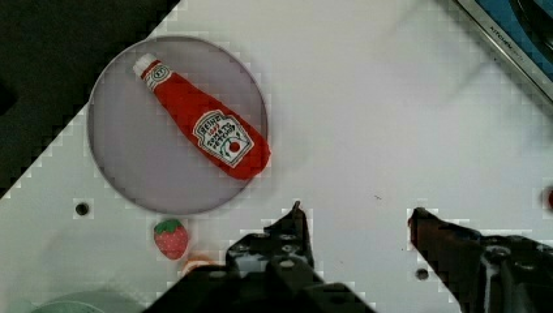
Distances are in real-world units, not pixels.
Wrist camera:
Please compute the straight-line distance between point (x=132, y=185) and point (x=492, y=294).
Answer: 54.8 cm.
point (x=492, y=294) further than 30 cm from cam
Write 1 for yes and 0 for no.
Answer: 0
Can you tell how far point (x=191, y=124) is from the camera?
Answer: 55.6 cm.
